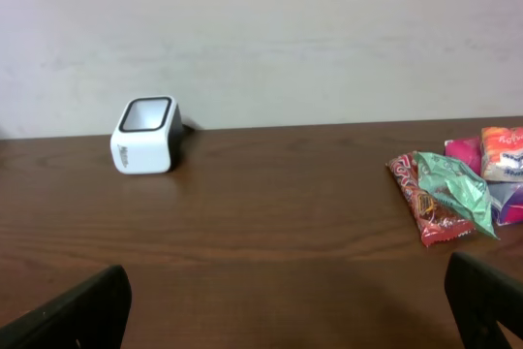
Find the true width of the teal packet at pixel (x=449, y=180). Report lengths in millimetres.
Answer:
48 millimetres
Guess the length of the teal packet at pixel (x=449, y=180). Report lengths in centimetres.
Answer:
10.7 centimetres
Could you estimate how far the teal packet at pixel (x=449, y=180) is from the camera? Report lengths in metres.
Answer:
0.347 metres
